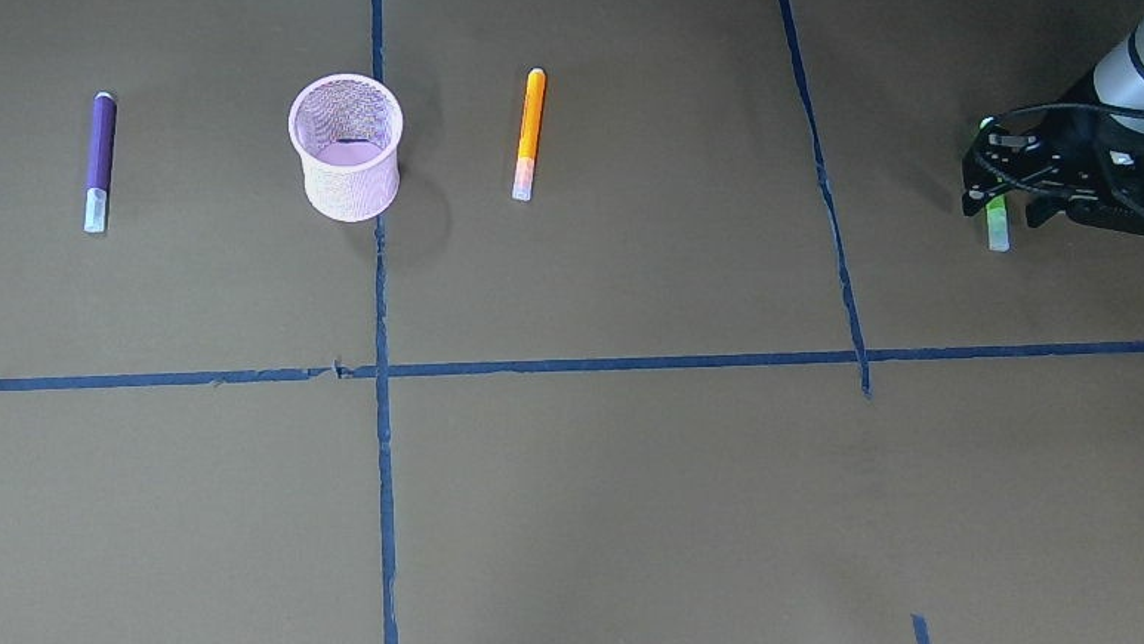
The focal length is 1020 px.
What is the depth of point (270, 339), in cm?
84.4
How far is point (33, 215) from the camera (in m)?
0.877
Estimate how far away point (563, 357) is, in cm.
84.7
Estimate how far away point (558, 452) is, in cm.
81.5
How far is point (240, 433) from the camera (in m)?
0.812
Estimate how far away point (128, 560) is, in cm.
76.7
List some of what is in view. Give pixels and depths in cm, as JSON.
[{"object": "orange highlighter pen", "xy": [535, 88], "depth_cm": 94.5}, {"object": "green highlighter pen", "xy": [998, 215], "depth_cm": 91.6}, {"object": "pink mesh pen holder", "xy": [345, 128], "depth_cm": 91.1}]
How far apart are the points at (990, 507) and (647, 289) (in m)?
0.318
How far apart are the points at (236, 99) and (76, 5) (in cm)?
18.9
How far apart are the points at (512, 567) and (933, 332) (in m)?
0.414
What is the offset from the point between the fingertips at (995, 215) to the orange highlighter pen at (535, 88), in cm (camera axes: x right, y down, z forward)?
-40.7, -11.9, 3.5
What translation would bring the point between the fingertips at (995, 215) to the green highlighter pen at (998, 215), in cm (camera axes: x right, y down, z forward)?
0.6, 0.0, 0.6
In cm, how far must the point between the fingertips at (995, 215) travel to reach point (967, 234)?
2.9
